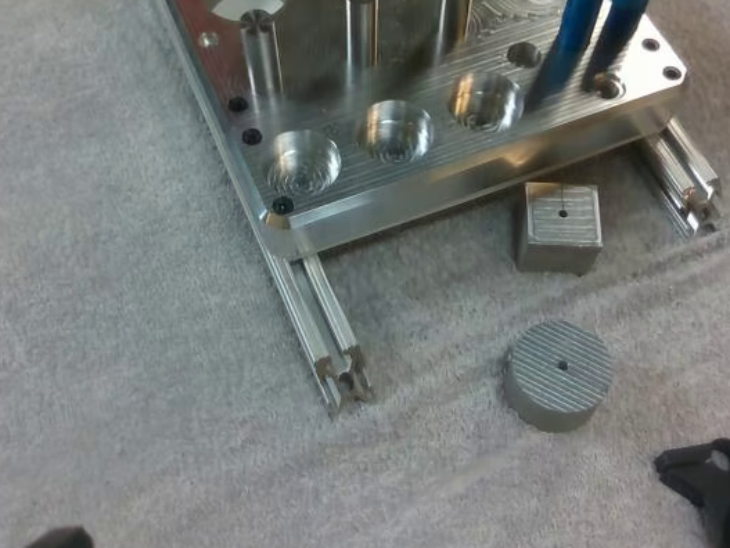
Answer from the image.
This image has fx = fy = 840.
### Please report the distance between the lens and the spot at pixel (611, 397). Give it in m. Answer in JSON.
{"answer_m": 0.428}

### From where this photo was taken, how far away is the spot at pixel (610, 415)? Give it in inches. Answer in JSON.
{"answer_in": 16.7}

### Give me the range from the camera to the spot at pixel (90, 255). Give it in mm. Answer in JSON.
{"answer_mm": 466}

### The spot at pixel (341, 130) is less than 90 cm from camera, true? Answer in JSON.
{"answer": true}

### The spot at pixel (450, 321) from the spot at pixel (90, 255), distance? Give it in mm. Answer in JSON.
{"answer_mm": 200}

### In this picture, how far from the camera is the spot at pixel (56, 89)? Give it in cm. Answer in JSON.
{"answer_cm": 52.3}

